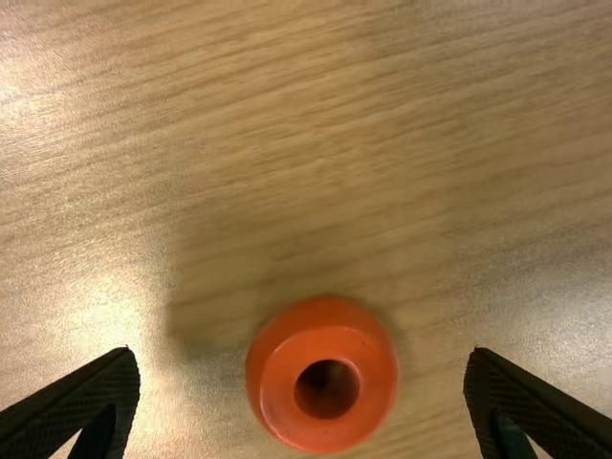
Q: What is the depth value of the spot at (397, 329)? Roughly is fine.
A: 5 inches.
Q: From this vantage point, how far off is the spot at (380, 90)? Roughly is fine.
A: 4 inches.
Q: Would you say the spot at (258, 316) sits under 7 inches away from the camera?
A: Yes.
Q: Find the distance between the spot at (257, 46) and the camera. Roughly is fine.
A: 4 inches.
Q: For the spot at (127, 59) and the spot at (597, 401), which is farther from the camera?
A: The spot at (597, 401).
